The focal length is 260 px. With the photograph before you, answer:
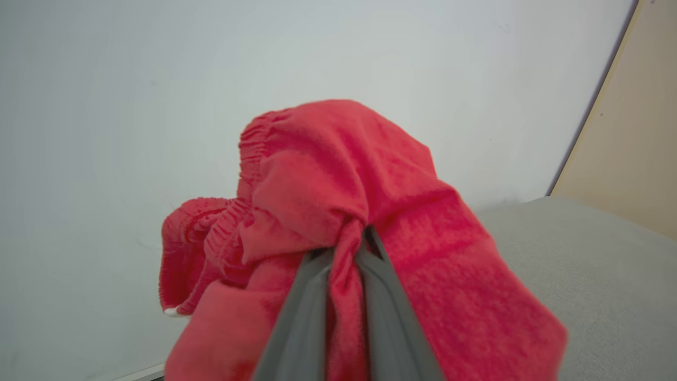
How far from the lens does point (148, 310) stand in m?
0.45

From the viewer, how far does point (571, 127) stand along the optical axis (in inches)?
48.49

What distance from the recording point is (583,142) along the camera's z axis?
1200 millimetres

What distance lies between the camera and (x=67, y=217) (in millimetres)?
333

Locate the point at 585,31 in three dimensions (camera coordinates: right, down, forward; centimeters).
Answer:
(91.3, -63.2, 89.9)

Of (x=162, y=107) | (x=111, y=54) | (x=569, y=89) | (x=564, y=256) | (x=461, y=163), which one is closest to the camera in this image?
(x=111, y=54)

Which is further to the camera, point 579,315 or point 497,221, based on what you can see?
point 497,221

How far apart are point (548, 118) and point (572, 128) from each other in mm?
375

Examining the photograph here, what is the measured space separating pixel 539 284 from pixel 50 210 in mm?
791

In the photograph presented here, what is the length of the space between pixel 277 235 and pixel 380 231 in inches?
1.53

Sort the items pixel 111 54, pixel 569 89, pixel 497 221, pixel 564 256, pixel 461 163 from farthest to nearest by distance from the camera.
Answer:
pixel 569 89 → pixel 461 163 → pixel 497 221 → pixel 564 256 → pixel 111 54

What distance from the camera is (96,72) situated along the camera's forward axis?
0.29m

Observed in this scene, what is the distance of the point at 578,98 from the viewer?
3.709ft

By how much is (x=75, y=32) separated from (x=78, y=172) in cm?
16.8

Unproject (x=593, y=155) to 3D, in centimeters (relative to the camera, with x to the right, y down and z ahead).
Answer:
(120.8, -21.9, 117.7)

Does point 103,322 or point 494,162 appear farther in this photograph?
point 494,162

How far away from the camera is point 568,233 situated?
66.6cm

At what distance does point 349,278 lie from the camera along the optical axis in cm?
8.0

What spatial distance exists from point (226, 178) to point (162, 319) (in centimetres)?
30.2

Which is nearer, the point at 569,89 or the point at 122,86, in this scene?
the point at 122,86

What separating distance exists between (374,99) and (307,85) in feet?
0.52

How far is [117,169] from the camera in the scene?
34.5cm

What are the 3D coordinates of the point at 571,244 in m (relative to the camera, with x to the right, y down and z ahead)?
(0.572, 0.106, 0.616)
